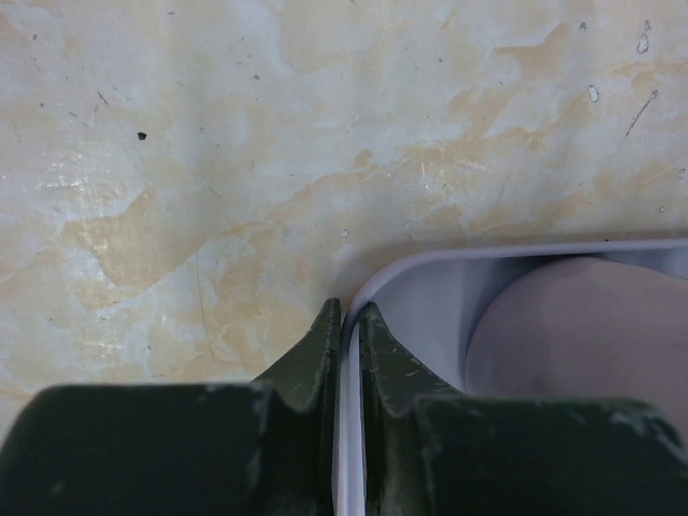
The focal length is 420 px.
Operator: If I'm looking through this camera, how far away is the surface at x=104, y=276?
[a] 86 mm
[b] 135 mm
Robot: b
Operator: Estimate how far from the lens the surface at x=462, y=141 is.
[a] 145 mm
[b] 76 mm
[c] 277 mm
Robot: a
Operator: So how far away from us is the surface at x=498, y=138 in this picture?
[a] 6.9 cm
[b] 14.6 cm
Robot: b
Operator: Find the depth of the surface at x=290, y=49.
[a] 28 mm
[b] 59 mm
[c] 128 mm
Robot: c
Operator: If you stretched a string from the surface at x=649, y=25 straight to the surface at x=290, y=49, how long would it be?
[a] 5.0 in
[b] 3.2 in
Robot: a
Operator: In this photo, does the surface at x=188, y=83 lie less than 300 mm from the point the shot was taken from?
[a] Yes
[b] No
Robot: a
